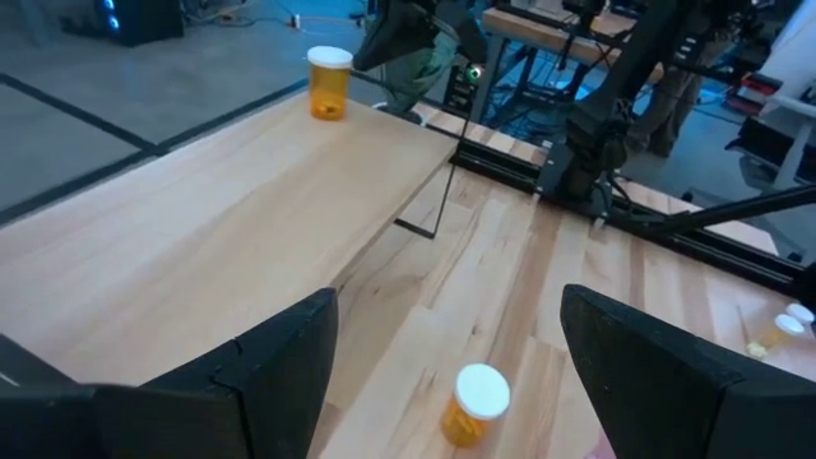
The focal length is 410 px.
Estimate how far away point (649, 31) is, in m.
0.533
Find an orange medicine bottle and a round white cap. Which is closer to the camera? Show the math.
Orange medicine bottle: at (480, 400), depth ≈ 32.1 cm
Round white cap: at (327, 56), depth ≈ 41.9 cm
Comparison: 32.1 < 41.9
Closer: orange medicine bottle
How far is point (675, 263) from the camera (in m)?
0.625
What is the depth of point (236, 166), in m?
0.358
